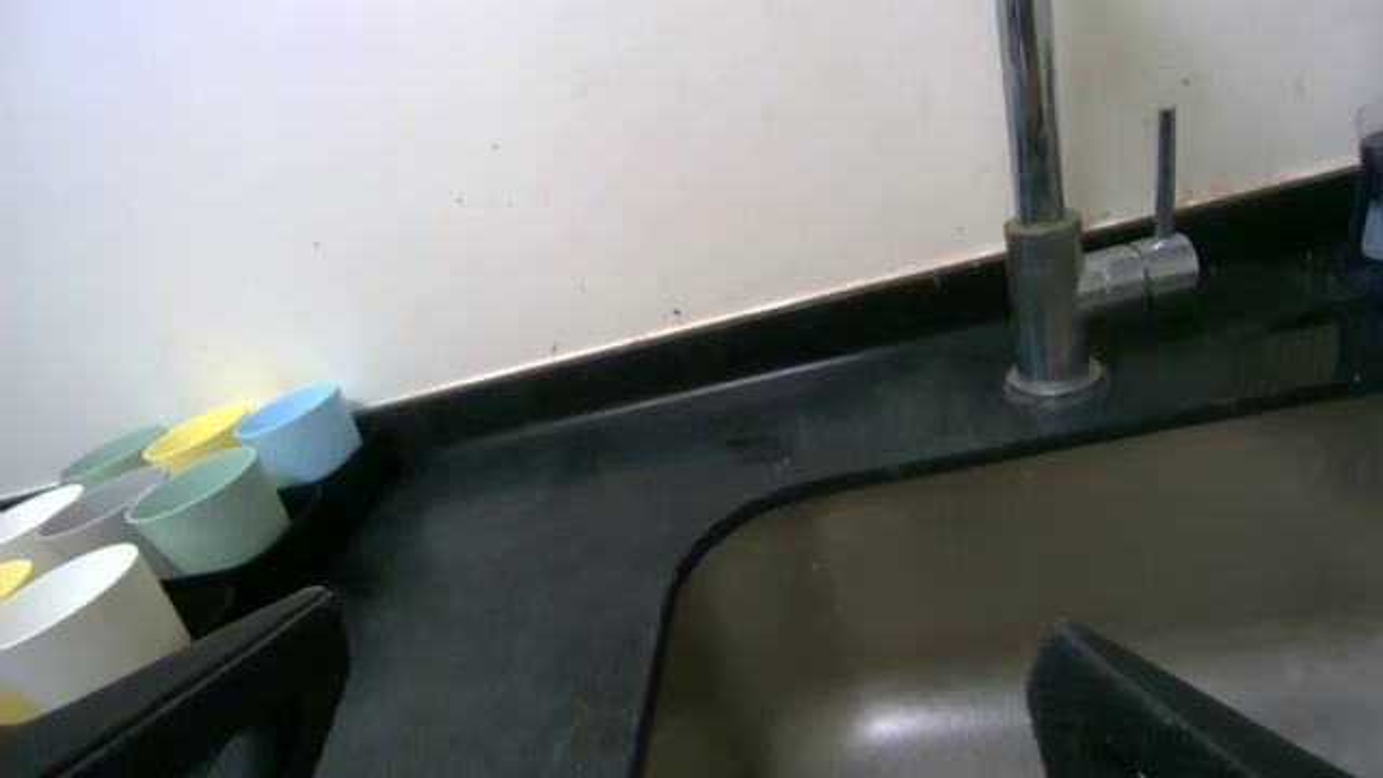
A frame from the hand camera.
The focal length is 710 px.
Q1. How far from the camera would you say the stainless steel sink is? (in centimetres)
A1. Close to 44.5 centimeters.

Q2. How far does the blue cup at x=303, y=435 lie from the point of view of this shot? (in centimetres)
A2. 50.6 centimeters or so.

